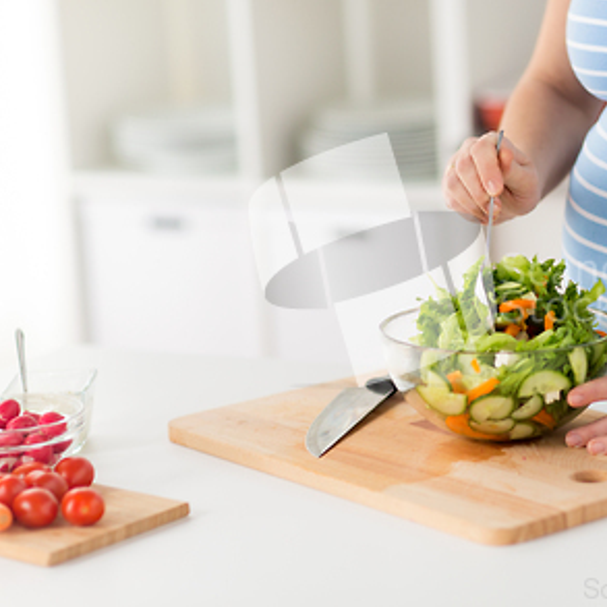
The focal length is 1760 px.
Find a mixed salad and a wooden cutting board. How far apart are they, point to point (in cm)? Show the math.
Mixed salad: at (512, 351), depth ≈ 158.6 cm
Wooden cutting board: at (448, 467), depth ≈ 159.8 cm
Offset in the image plane ≈ 12.1 cm
Depth offset = 159.8 - 158.6 = 1.2 cm
Straight-line distance = sqrt(offset in the image plane^2 + depth offset^2) = sqrt(12.1^2 + 1.2^2) = 12.2 cm
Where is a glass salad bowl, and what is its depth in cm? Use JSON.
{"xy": [496, 380], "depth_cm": 158.8}
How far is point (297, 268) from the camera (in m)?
1.824
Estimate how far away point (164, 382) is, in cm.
194.6
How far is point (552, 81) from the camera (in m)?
2.120
